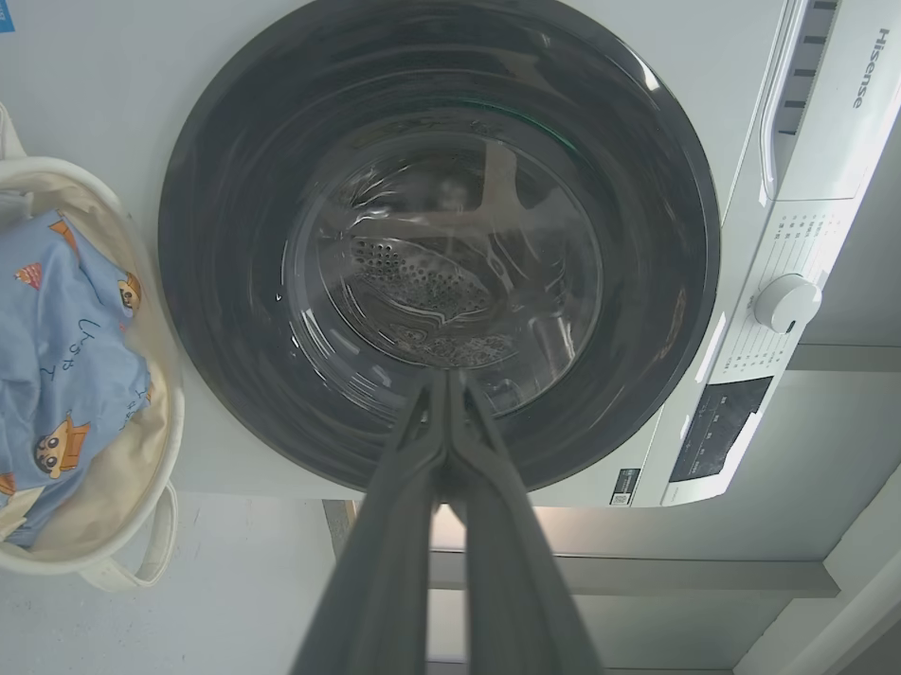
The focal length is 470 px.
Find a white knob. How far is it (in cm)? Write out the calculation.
Location: (787, 303)
Edges: (768, 328), (803, 277)
Span in the image = √((803 - 768)² + (328 - 277)²) = 62 px
Real span ≈ 5.7 cm
Depth = focal length · real span / span in the image = 470 · 5.7 / 62 = 43.2 cm
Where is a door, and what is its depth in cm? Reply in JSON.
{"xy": [440, 246], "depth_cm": 47.0}
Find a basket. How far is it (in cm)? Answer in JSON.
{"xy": [174, 417], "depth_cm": 47.6}
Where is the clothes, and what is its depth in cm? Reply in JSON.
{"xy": [23, 350], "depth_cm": 33.9}
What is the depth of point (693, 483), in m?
0.618
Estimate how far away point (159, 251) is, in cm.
40.8
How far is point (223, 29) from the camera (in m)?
0.345
